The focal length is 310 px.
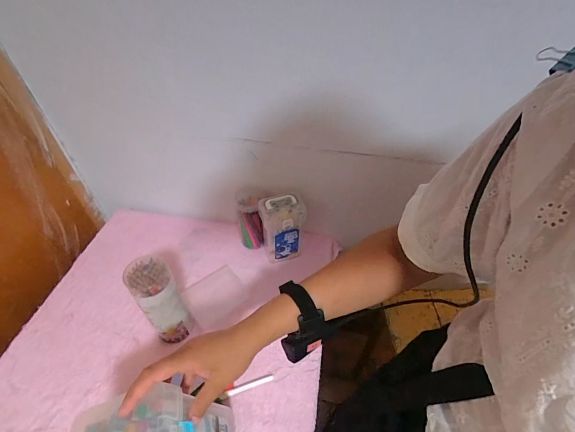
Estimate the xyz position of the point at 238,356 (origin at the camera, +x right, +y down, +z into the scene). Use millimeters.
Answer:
(-59, 170, 374)

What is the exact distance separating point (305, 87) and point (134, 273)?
1.376 feet

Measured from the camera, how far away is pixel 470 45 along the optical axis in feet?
1.423

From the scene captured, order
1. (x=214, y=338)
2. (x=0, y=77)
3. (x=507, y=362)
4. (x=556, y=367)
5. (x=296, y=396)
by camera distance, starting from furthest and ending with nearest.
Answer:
(x=0, y=77), (x=296, y=396), (x=214, y=338), (x=507, y=362), (x=556, y=367)

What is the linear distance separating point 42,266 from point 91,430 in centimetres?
55.2

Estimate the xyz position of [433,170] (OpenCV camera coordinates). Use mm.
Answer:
(272, -85, 592)

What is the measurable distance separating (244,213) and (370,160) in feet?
0.923

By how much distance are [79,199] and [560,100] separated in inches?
38.29

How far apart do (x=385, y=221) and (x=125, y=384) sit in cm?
61.6

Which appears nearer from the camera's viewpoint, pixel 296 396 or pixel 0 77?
pixel 296 396

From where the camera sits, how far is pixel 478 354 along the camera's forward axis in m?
0.340

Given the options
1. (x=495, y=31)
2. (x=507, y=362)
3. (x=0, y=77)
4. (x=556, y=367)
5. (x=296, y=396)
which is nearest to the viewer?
(x=556, y=367)

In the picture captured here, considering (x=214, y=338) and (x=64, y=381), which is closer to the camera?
(x=214, y=338)

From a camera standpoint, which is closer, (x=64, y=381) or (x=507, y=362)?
(x=507, y=362)

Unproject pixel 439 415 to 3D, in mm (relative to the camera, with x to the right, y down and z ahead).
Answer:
(165, 215, 337)

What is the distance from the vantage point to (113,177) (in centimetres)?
84.3

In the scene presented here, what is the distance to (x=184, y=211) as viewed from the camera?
94.2cm

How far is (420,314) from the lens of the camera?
25.93 inches

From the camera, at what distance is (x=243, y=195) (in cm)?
73.2

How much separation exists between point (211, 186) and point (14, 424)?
1.974 ft

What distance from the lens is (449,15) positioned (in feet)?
1.246

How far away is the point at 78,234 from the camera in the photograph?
84.3cm

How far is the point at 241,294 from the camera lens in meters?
0.650
